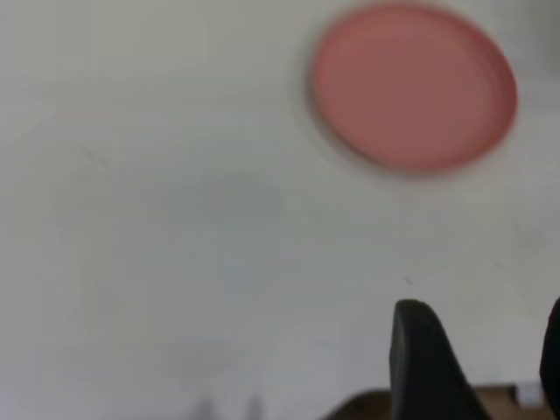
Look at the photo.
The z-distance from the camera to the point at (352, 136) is forty-nine centimetres.
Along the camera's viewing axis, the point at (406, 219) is forty-seven centimetres out.
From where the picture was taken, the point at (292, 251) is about forty-four centimetres away.
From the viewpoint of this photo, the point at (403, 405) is nine centimetres away.
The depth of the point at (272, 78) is fifty centimetres.
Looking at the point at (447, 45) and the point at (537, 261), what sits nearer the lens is the point at (537, 261).
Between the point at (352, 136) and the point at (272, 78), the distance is nine centimetres.
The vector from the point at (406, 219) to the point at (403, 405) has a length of forty centimetres.
